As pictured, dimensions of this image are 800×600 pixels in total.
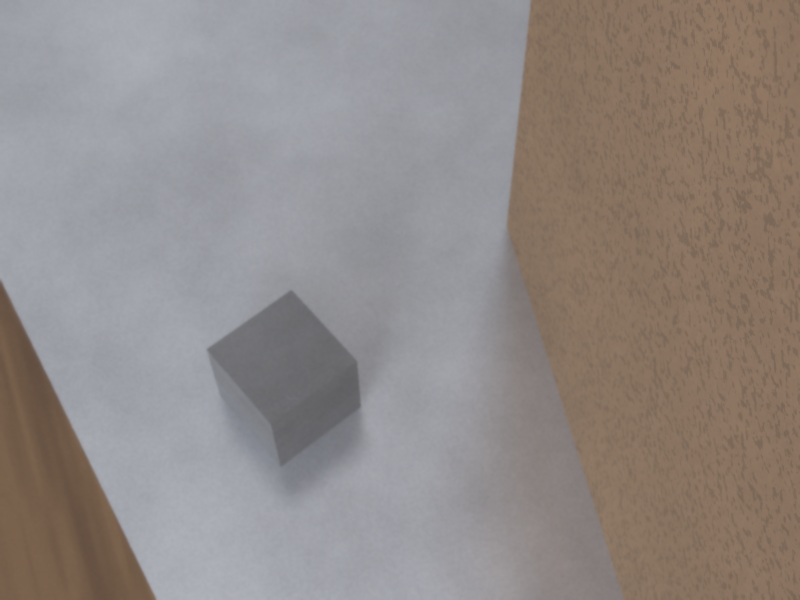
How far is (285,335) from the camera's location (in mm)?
304

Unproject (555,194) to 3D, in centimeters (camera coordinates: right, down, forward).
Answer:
(3.4, -2.3, 28.6)

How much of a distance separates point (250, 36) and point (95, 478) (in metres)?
0.139

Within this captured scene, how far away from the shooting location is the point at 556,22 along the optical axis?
0.842ft

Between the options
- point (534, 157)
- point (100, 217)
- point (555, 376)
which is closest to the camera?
point (534, 157)

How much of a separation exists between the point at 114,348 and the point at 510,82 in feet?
0.434

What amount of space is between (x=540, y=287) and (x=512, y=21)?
99 mm

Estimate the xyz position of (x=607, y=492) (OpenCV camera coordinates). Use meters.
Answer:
(0.046, 0.043, 0.293)

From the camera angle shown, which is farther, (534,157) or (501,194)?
(501,194)

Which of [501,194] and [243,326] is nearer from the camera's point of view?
[243,326]

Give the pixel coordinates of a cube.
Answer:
[286,377]

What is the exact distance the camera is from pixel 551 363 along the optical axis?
1.067ft

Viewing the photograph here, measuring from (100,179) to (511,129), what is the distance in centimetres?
11.2

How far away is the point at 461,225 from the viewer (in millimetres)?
348

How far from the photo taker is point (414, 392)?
324 millimetres

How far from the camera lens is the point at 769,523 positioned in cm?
19.3

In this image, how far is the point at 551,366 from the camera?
12.83 inches

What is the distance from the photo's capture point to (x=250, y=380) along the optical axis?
0.979ft
